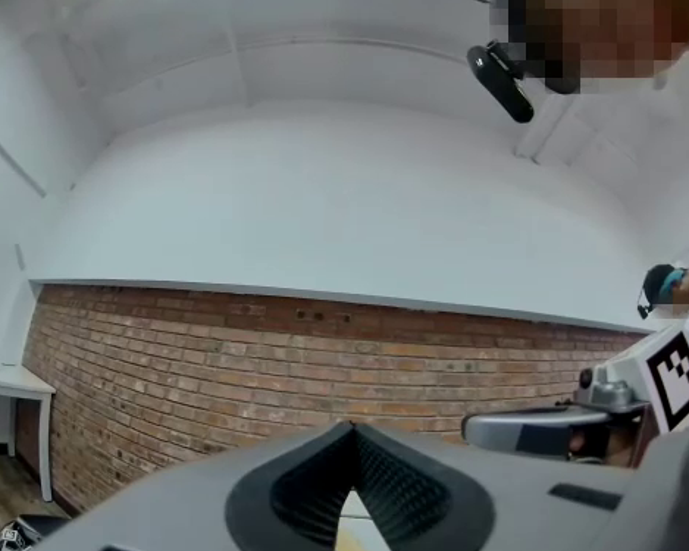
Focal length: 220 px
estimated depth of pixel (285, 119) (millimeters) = 1479
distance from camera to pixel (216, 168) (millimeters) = 1204
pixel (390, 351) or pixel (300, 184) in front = pixel (390, 351)
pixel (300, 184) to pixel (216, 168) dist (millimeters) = 572
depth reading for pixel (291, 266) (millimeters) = 876
